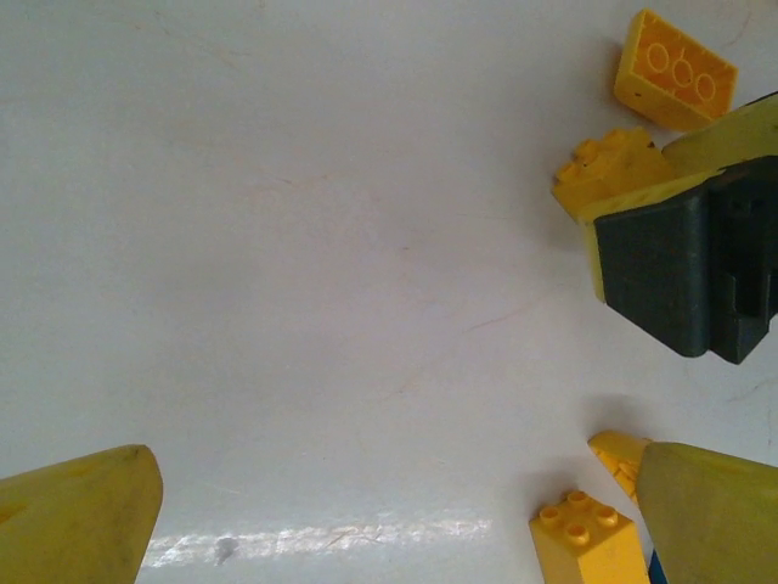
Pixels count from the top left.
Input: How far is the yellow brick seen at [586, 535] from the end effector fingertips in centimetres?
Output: 14.2
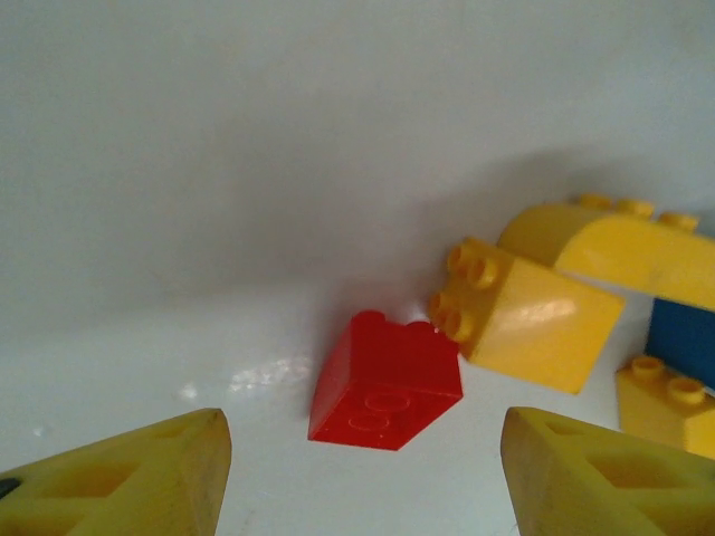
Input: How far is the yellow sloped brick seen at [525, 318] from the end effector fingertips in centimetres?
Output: 5.4
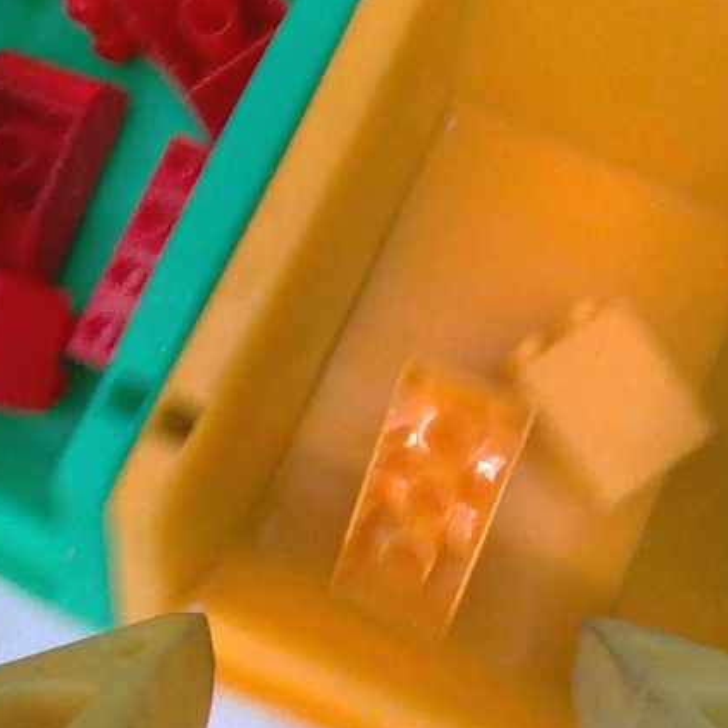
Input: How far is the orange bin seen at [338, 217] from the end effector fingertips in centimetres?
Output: 7.9
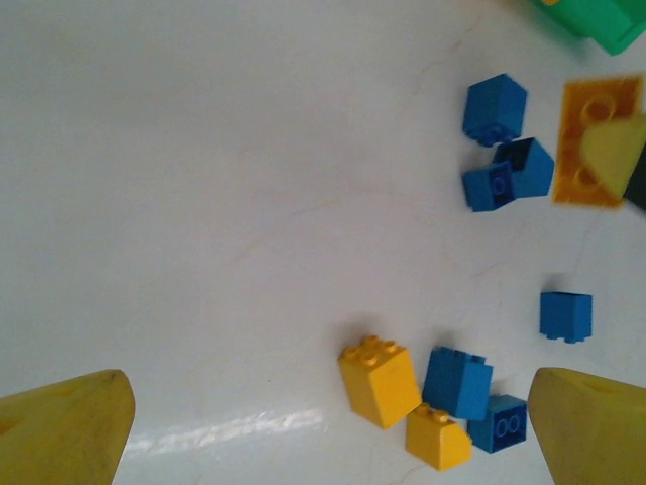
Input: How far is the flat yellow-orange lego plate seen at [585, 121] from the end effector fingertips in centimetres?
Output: 18.5
